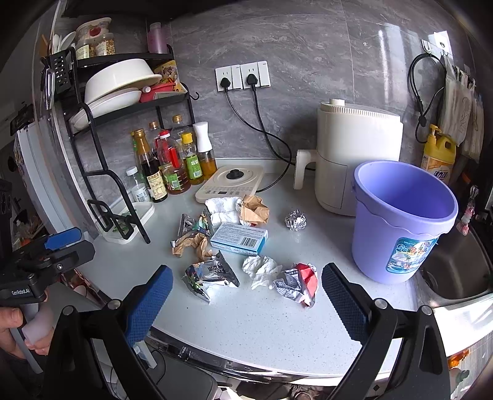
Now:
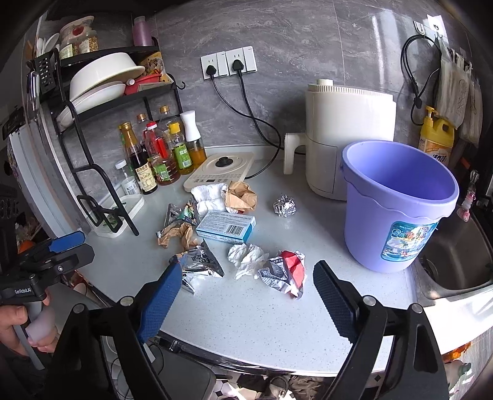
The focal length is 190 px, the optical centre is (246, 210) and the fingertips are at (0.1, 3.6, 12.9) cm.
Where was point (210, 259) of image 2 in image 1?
[225, 270]
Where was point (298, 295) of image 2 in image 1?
[310, 304]
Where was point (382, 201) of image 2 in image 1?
[389, 219]
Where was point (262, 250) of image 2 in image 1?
[275, 262]
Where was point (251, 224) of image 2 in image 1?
[264, 237]
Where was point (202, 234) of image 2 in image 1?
[217, 245]
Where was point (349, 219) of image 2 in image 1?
[357, 235]
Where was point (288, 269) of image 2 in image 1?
[302, 280]
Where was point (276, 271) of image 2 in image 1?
[290, 282]
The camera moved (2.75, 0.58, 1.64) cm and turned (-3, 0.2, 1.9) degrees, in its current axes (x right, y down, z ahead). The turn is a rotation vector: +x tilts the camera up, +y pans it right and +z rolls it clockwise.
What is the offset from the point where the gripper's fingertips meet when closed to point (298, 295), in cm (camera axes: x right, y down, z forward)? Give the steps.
In image 1: (310, 304)
Lens distortion: too large to triangulate
Depth by eye ≈ 24.1 cm
Right of the camera ≈ 7.4 cm
Down from the camera ≈ 11.9 cm
From the fingertips = (right, down, depth) − fingertips = (7.4, 11.9, 24.1) − (0.1, 3.6, 12.9) = (7.3, 8.3, 11.2) cm
Is that point where the fingertips would close? no
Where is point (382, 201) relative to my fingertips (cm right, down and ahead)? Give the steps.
In image 1: (389, 219)
Lens distortion: too large to triangulate
Depth by eye ≈ 16.7 cm
Right of the camera ≈ 14.7 cm
Down from the camera ≈ -1.1 cm
From the fingertips = (right, down, depth) − fingertips = (14.7, -1.1, 16.7) − (0.1, 3.6, 12.9) = (14.6, -4.7, 3.8) cm
Is that point where the fingertips would close? no
